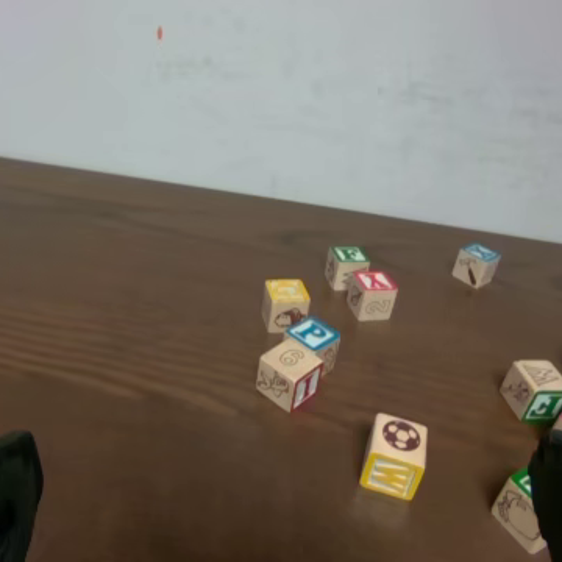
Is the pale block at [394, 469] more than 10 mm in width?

Yes.

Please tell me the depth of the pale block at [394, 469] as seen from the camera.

Maybe 271 mm.

